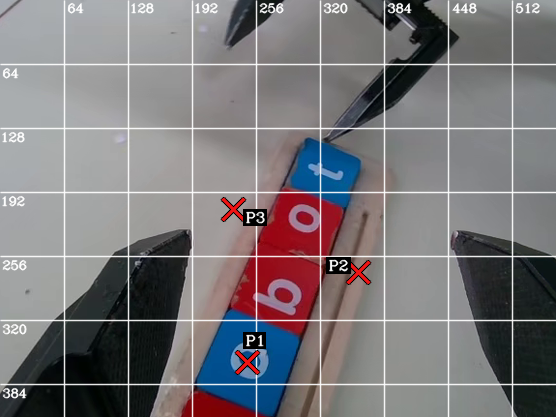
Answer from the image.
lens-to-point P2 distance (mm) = 176
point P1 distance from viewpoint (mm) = 147
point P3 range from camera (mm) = 183
